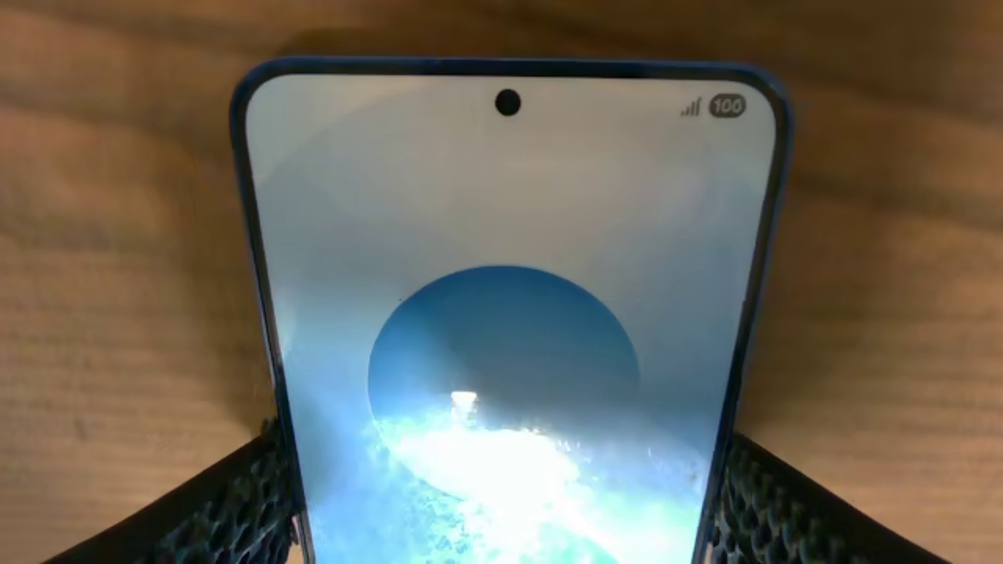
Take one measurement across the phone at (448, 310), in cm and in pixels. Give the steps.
True span ≈ 7.3 cm
Edges: (262, 310), (754, 310)
Apparent span = 754 - 262 = 492 px
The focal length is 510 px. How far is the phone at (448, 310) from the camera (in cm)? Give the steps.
Distance from the camera = focal length × true span / apparent span = 510 × 7.3 / 492 = 7.6 cm
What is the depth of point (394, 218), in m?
0.070
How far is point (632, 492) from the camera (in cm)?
8.6
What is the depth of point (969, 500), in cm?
9.8
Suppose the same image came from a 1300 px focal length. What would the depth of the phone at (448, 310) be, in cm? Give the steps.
Distance from the camera = focal length × true span / apparent span = 1300 × 7.3 / 492 = 19.3 cm
